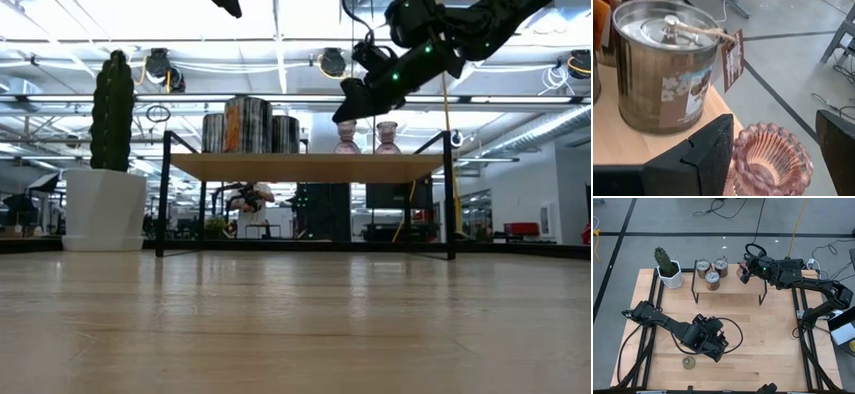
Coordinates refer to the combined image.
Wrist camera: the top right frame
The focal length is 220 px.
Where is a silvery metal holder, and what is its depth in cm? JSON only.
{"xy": [664, 66], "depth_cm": 14.5}
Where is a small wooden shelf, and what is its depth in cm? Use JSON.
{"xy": [596, 131], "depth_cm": 17.5}
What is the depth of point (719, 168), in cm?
7.9
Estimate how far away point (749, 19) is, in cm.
305.5
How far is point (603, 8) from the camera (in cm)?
17.7
